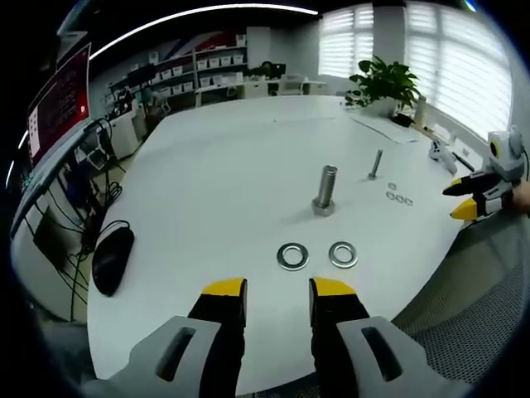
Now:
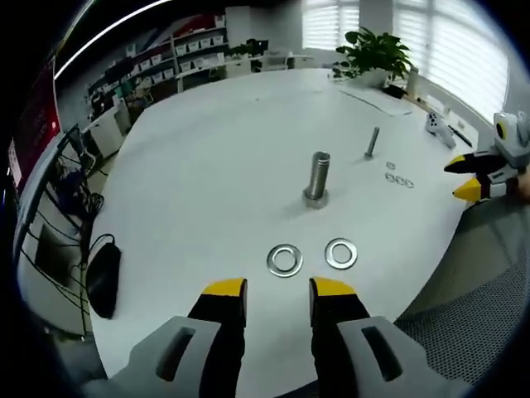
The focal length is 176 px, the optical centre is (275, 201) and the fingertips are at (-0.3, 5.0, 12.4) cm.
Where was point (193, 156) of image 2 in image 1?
[212, 164]
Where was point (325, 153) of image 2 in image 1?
[332, 167]
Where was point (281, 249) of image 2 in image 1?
[290, 247]
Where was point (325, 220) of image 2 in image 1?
[331, 226]
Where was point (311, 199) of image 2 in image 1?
[319, 207]
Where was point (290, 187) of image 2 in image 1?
[300, 197]
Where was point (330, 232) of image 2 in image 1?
[334, 236]
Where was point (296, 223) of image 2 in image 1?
[304, 227]
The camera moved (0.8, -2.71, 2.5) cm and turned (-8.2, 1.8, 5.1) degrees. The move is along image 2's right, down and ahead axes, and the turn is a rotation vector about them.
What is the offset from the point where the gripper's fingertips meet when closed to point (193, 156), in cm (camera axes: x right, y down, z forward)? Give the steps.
Match in image 1: (212, 164)
Lens distortion: too large to triangulate
Depth by eye ≈ 29.9 cm
Right of the camera ≈ -15.6 cm
Down from the camera ≈ -8.5 cm
Offset = (right, down, depth) - fingertips = (-15.6, -8.5, 29.9) - (-0.3, 5.0, 12.4) = (-15.3, -13.5, 17.5) cm
Between the fingers? no
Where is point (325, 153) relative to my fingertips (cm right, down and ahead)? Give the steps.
Match in image 1: (332, 167)
Lens distortion: small
With the camera's turn undone = (332, 167) rotated by (8.2, -1.8, -5.1) degrees = (324, 135)
Disparity in y = 135 - 153 = -18 px
Pixels from centre = 135 - 201 = -66 px
Depth = (focal length × move down - pixels from centre × move ahead) / disparity = (176 × (-2.71) - (-66) × 2.5) / (-18) = (-476.96 - (-165)) / (-18) = -311.96 / (-18) = 17.3 cm
Right of the camera ≈ 5.2 cm
Down from the camera ≈ -4.9 cm
Offset = (right, down, depth) - fingertips = (5.2, -4.9, 17.3) - (-0.3, 5.0, 12.4) = (5.5, -9.9, 4.9) cm
Between the fingers? no
